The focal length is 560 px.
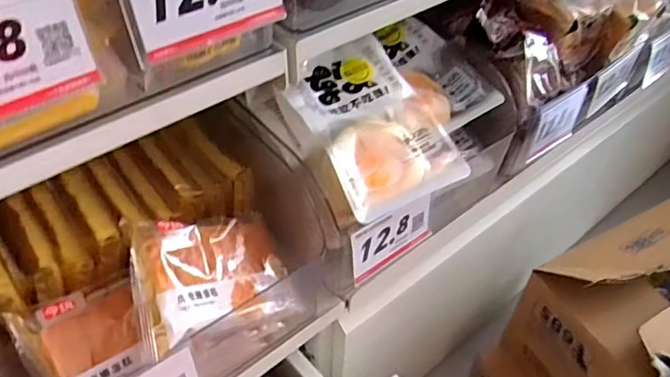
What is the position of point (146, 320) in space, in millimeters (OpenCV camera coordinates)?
(-132, 92, 388)

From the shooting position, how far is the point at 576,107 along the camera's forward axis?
627 millimetres

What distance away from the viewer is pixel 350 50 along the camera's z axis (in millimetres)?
521

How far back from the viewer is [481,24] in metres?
0.574

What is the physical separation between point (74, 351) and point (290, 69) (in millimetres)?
257

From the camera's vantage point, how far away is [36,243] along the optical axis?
46.3cm

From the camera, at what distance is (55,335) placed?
396mm

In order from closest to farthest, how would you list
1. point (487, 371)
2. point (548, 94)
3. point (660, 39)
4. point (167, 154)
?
point (167, 154) → point (548, 94) → point (660, 39) → point (487, 371)

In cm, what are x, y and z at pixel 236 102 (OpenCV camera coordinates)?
(-8.9, -7.8, 50.5)

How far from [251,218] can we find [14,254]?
19.9 cm

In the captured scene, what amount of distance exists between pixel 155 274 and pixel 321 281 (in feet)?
0.600

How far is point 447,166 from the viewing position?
1.620ft

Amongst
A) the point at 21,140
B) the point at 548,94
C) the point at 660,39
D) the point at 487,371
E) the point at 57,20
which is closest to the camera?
the point at 57,20

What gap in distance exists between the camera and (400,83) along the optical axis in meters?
0.506

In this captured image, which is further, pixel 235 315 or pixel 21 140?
pixel 235 315

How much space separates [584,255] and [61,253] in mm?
625

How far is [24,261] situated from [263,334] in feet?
0.670

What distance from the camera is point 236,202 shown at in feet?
1.692

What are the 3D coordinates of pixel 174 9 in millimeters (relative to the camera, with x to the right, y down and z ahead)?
(-90, -100, 312)

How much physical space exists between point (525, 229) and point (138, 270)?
0.796m

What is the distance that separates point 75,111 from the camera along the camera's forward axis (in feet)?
1.054

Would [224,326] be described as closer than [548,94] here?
Yes
